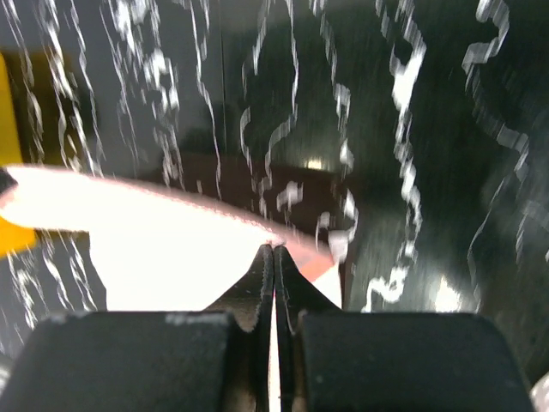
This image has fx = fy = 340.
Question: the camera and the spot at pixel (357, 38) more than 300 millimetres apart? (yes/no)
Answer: No

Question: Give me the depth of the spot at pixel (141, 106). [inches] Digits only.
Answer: 11.2

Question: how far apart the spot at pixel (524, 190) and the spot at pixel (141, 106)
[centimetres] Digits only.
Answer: 28.1

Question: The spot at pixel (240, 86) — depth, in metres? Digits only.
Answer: 0.238

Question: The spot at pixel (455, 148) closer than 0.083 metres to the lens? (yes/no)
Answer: No

